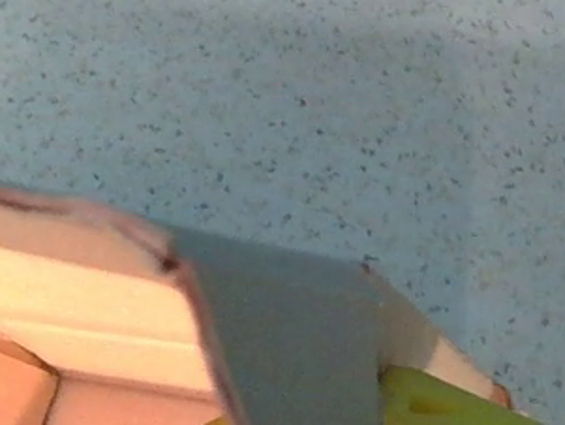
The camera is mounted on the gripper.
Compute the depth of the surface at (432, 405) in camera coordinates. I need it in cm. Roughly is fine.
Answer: about 8 centimeters
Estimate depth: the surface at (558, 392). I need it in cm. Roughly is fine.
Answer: about 21 centimeters
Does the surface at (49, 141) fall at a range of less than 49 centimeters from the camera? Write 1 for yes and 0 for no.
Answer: 1
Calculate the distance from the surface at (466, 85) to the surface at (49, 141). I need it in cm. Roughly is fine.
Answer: about 18 centimeters
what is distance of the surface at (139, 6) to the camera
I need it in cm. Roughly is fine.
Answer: about 37 centimeters
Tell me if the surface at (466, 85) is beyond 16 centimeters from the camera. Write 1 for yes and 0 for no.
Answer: 1
